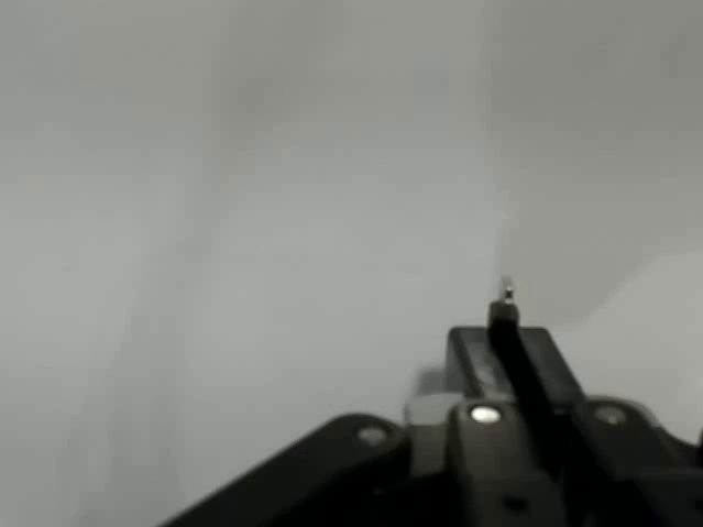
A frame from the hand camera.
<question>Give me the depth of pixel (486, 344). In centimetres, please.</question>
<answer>15.7 cm</answer>
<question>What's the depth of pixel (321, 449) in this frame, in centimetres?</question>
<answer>11.6 cm</answer>
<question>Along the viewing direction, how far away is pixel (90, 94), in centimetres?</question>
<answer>18.7 cm</answer>
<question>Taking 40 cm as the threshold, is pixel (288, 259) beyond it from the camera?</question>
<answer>no</answer>
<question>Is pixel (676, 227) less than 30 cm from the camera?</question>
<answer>yes</answer>
